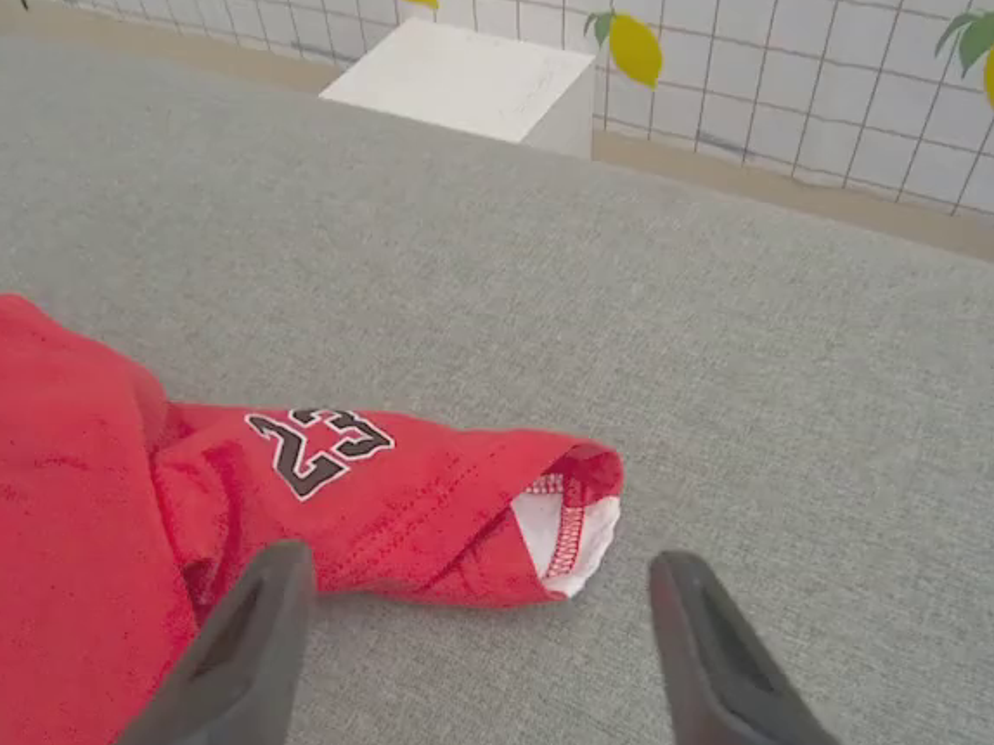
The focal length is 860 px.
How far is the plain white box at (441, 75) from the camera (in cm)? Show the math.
Physical span ≈ 24.3 cm
Opposite edges: (360, 58), (590, 108)
Span in the image = √((590 - 360)² + (108 - 58)²) = 235 px
Depth = focal length · physical span / span in the image = 860 · 24.3 / 235 = 88.9 cm
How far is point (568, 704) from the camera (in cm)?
21.6
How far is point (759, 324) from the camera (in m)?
0.297
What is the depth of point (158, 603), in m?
0.188
